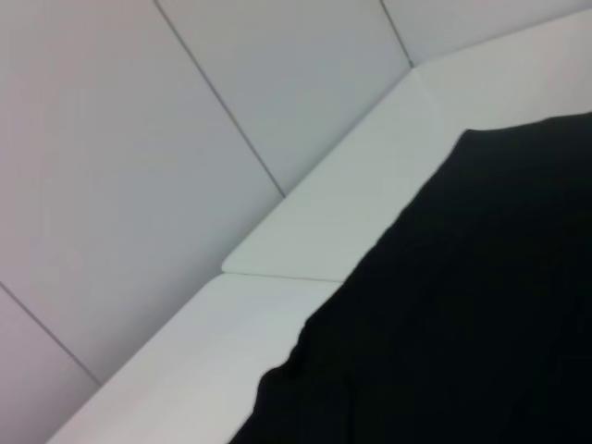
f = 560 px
(1) Check which of the spot at (17, 95) and the spot at (150, 241) is farther from the camera.
Solution: spot at (150, 241)
(2) Need depth of the spot at (472, 322) from the camera. Report lengths in centimetres. Round it. Digits only.
Solution: 44
(3) I need the depth offset of the spot at (383, 37) relative to the spot at (39, 52), please. Report lengths in centimetres. Round it. Digits only.
Solution: 33
(4) From where this photo was taken, how far away is the spot at (375, 308)? Report lengths in centimetres. Round it. Digits only.
Solution: 53
